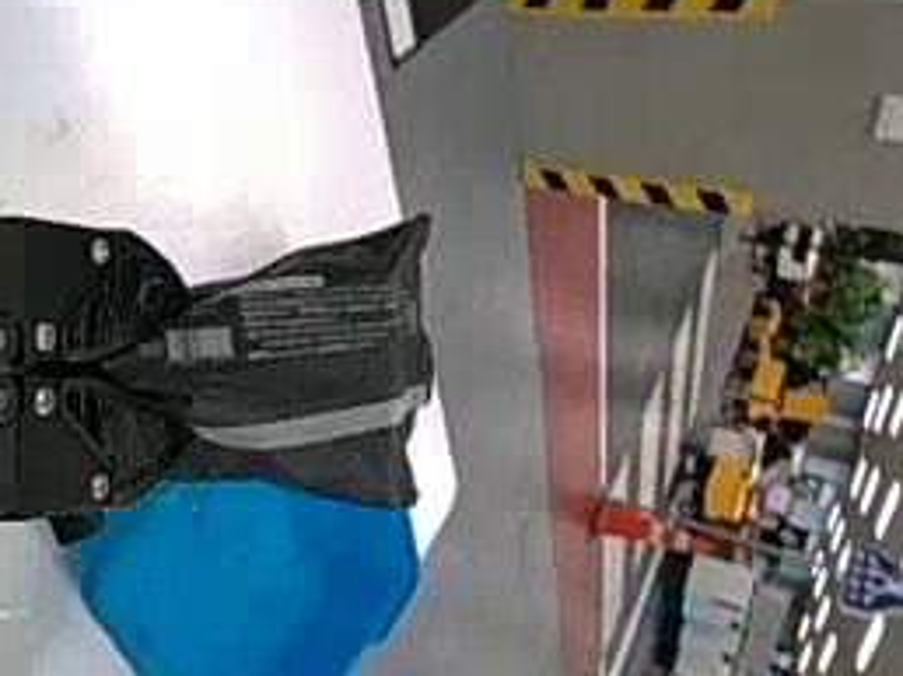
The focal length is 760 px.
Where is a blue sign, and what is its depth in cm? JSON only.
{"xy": [880, 590], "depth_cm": 419.5}
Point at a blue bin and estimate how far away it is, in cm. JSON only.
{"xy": [246, 579], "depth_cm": 58.5}
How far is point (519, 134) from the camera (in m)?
2.65
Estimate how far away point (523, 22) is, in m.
2.38
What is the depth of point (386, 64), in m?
1.90
